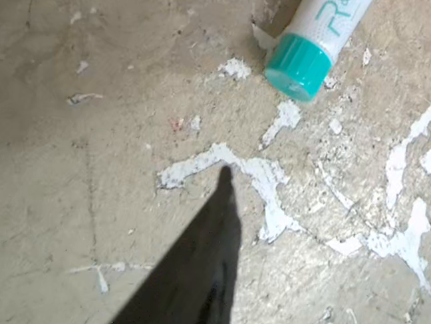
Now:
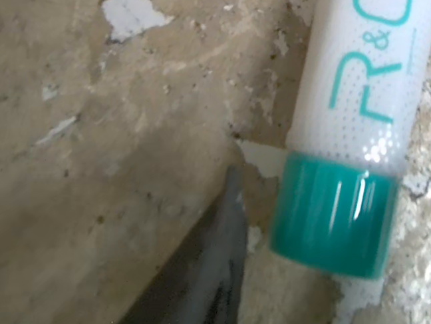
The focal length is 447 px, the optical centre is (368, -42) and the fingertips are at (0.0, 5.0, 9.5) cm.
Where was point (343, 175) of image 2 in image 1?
[312, 49]
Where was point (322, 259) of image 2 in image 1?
[286, 86]
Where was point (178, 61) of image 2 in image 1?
out of view
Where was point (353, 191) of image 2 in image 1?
[314, 57]
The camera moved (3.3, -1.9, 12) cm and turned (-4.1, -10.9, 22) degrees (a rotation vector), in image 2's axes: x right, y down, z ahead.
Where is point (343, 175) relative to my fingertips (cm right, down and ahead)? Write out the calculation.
Same point in image 1: (312, 49)
Lens distortion: small
With the camera's turn undone = (312, 49) rotated by (4.1, 10.9, -22) degrees = (427, 15)
Disparity in y = 15 - 175 = -160 px
Pixels from centre = 15 - (-42) = 57 px
Depth = (focal length · move down - pixels from centre · move ahead) / disparity = (447 · (-1.9) - 57 · 12) / (-160) = (-849.3 - 684) / (-160) = -1533.3 / (-160) = 9.6 cm
Right of the camera ≈ -0.5 cm
Down from the camera ≈ 4.3 cm
Offset = (right, down, depth) - fingertips = (-0.5, 4.3, 9.6) - (0.0, 5.0, 9.5) = (-0.5, -0.7, 0.1) cm
Between the fingers? yes
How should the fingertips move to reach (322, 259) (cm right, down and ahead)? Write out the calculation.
Same point in image 1: (286, 86)
Lens distortion: small
With the camera's turn undone = (286, 86) rotated by (4.1, 10.9, -22) degrees = (417, 57)
Disparity in y = 57 - 259 = -202 px
Pixels from centre = 57 - (-42) = 99 px
Depth = (focal length · move down - pixels from centre · move ahead) / disparity = (447 · (-1.9) - 99 · 12) / (-202) = (-849.3 - 1188) / (-202) = -2037.3 / (-202) = 10.1 cm
Right of the camera ≈ -1.0 cm
Down from the camera ≈ 6.4 cm
Offset = (right, down, depth) - fingertips = (-1.0, 6.4, 10.1) - (0.0, 5.0, 9.5) = (-1.0, 1.4, 0.6) cm
Between the fingers? maybe
